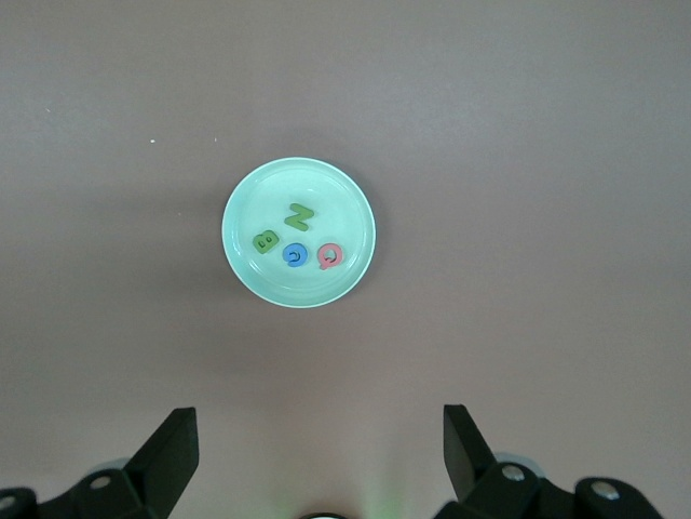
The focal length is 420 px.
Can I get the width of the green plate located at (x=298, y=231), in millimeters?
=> 197mm
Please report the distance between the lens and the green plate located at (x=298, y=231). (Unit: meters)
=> 0.561m
